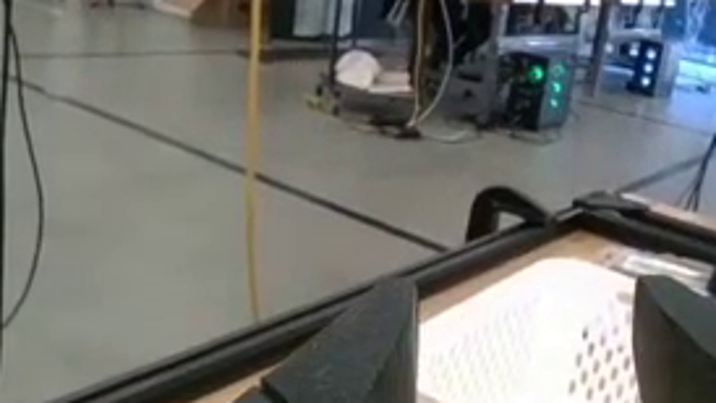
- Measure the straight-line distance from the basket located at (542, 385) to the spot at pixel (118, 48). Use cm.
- 550 cm.
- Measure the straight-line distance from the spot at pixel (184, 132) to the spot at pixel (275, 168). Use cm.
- 59 cm.
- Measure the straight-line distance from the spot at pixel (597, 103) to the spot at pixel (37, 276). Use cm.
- 413 cm.
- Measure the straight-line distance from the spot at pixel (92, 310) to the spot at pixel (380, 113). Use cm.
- 277 cm.
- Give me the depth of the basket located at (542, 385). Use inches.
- 19 in.
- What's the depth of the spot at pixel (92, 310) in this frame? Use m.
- 2.37 m.
